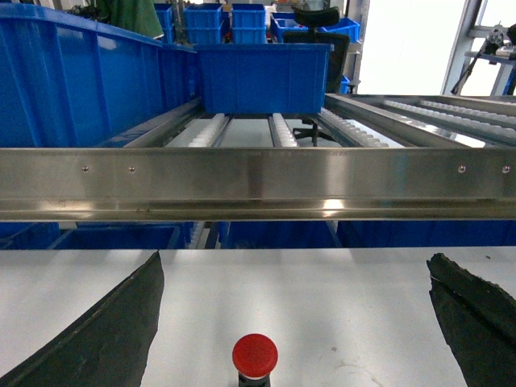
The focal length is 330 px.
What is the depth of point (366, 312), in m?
0.40
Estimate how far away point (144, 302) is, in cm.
8.6
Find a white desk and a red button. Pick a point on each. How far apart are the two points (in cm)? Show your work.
White desk: pixel (322, 291), depth ≈ 42.3 cm
Red button: pixel (255, 355), depth ≈ 26.9 cm
Offset in the image plane ≈ 8.3 cm
Depth offset = 42.3 − 26.9 = 15.4 cm
Distance = √(offset in the image plane² + depth offset²) = √(8.3² + 15.4²) = 17.5 cm
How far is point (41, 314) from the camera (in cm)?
38.9
